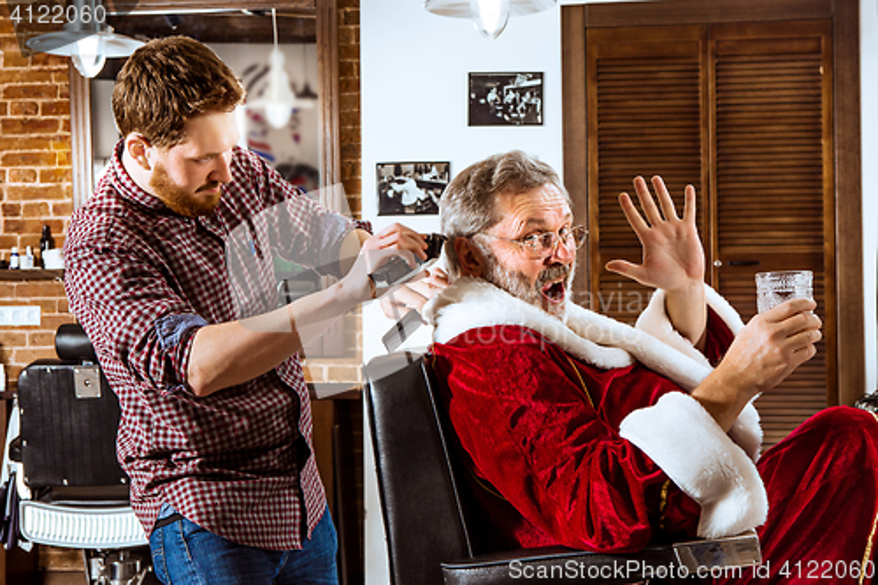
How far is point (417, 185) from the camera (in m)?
3.295
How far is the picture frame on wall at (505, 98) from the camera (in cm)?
326.2
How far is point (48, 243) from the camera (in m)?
3.555
